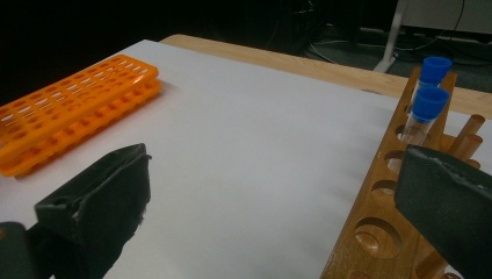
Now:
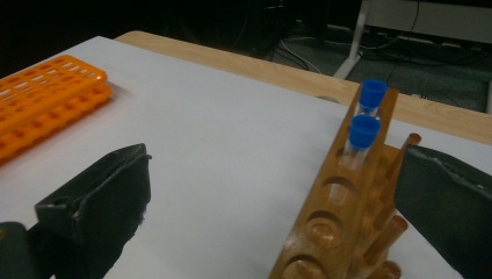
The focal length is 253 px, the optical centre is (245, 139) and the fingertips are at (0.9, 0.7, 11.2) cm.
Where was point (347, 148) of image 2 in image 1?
[408, 125]
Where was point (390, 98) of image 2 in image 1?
[450, 77]
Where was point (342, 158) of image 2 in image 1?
[403, 136]
